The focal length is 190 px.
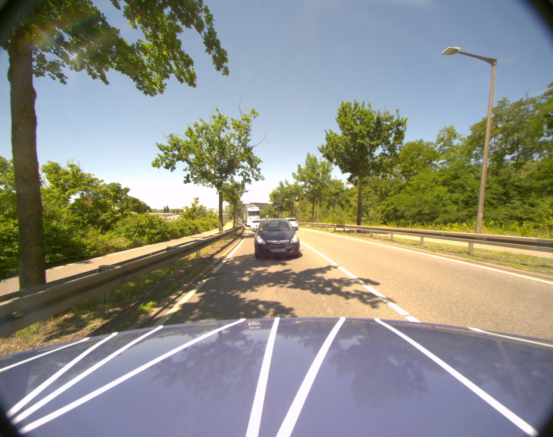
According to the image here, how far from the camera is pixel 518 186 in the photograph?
19187 mm

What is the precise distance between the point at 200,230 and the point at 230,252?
11427mm

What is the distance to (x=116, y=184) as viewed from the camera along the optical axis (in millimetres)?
17166

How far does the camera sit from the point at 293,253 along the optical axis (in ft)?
22.9

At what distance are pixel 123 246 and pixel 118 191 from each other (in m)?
12.3

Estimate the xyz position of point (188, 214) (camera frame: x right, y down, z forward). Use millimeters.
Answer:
(-13823, -998, 30180)

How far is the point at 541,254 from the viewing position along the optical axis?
454cm

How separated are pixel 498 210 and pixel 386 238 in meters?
11.0

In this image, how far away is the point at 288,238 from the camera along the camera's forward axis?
7318 millimetres

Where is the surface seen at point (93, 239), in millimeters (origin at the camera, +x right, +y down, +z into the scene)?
(-7084, 741, 7475)

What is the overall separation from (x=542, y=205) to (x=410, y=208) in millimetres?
7960

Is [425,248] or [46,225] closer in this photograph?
[46,225]

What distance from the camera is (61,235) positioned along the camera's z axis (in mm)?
6148

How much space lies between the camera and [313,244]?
441 inches

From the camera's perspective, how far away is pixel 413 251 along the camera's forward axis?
798 centimetres

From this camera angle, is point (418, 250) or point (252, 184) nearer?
point (418, 250)

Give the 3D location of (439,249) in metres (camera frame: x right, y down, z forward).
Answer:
(6.72, 1.19, 8.05)

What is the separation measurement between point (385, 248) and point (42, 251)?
12762 mm

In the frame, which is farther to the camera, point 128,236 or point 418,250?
point 128,236

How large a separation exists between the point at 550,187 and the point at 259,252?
875 inches

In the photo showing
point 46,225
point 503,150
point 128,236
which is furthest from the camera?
point 503,150

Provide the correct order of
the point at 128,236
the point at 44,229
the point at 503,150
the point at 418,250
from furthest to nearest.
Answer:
the point at 503,150 > the point at 128,236 > the point at 418,250 > the point at 44,229

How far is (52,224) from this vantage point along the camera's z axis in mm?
6441
